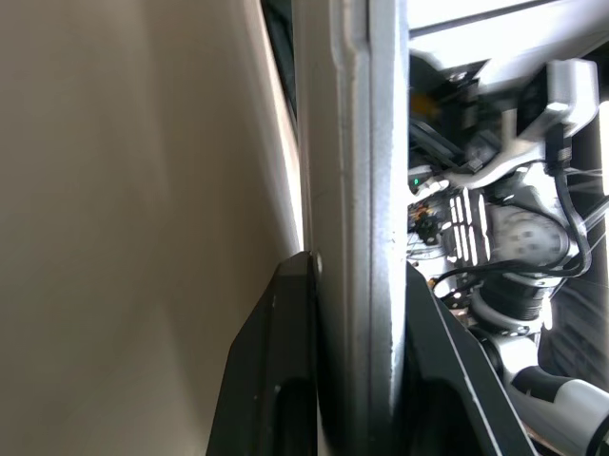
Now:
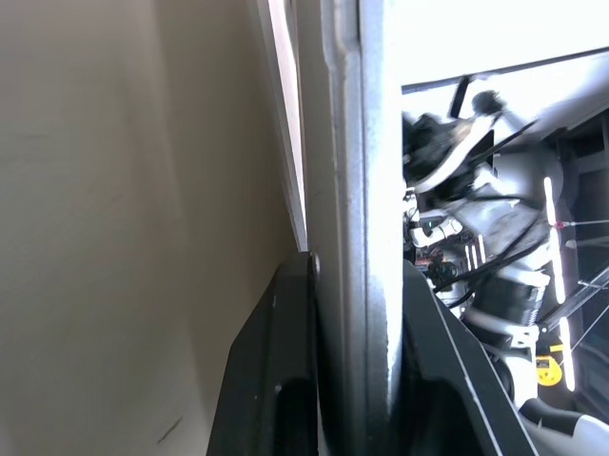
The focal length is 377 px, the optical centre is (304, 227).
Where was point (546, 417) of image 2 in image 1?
[536, 385]
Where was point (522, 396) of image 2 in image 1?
[515, 369]
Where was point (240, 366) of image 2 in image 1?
on the gripper
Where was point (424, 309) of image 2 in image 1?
on the gripper
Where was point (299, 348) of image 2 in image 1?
on the gripper
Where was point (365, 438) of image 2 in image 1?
on the gripper
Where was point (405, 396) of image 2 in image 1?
on the gripper
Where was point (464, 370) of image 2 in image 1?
on the gripper
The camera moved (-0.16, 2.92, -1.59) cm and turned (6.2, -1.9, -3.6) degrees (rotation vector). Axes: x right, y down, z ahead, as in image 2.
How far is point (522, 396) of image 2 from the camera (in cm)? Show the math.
Same point in image 1: (515, 369)
Lens distortion: small
With the camera's turn undone = (515, 369) rotated by (-6.2, 1.9, 3.6) degrees = (532, 436)
Shift in y = 436 − 396 = 40 px
Pixels from centre = 436 − 227 = 209 px
Depth = (focal length × move down − pixels from centre × move ahead) / shift = (377 × 2.92 − 209 × (-1.59)) / 40 = (1100.84 − (-332.31)) / 40 = 1433.15 / 40 = 35.8 cm
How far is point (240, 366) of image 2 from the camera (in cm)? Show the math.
Same point in image 1: it moves with the camera, so can't triangulate
Estimated depth ≈ 6.1 cm
